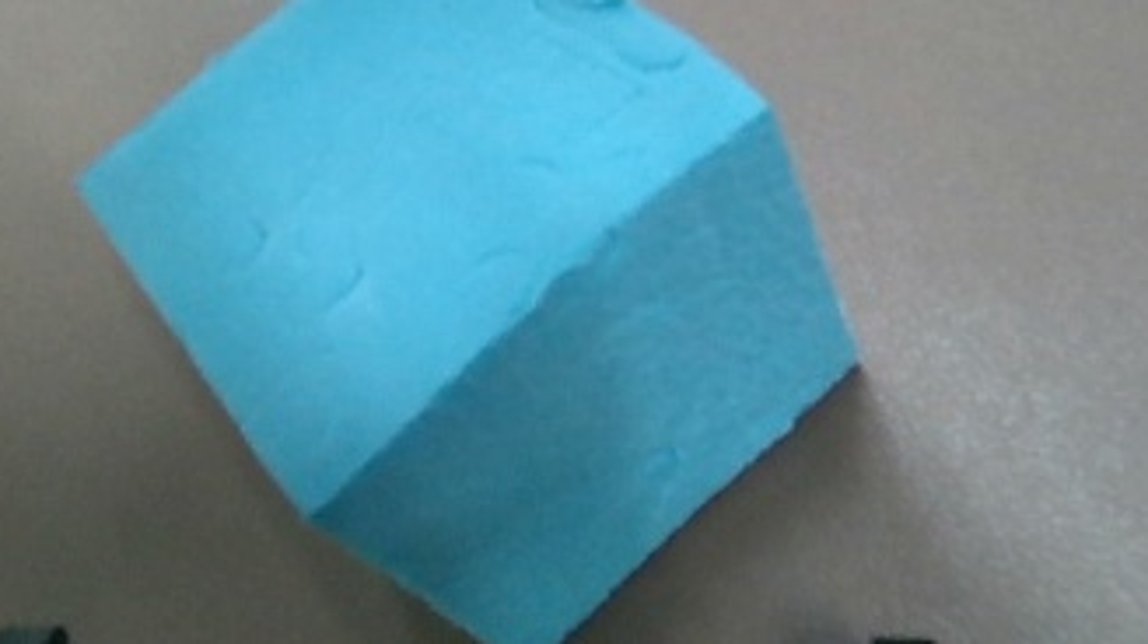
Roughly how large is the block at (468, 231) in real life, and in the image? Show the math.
Physical span ≈ 8.2 cm
Opposite edges: (281, 13), (702, 505)
Apparent span = √((702 - 281)² + (505 - 13)²) = 648 px
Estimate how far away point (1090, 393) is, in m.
0.173
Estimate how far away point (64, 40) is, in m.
0.279
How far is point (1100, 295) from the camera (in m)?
0.180
